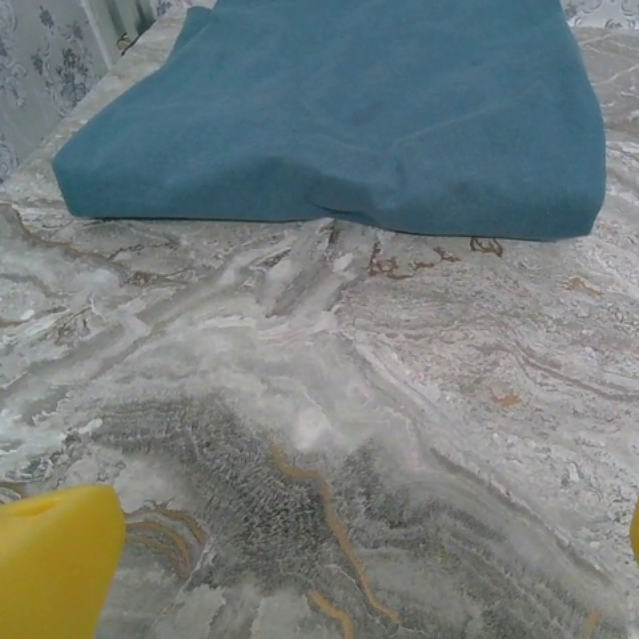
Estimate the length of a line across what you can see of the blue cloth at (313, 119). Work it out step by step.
Physical size ≈ 20.9 cm
Edge pixels: (91, 119), (601, 119)
Size in pixels = 601 − 91 = 510 px
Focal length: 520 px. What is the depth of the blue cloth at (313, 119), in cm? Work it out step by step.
Depth = focal length × physical size / size in pixels = 520 × 20.9 / 510 = 21.3 cm
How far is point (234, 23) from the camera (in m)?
0.303
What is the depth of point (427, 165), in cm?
20.1
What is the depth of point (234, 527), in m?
0.150
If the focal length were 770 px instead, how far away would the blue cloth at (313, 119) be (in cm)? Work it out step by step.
Depth = focal length × physical size / size in pixels = 770 × 20.9 / 510 = 31.6 cm
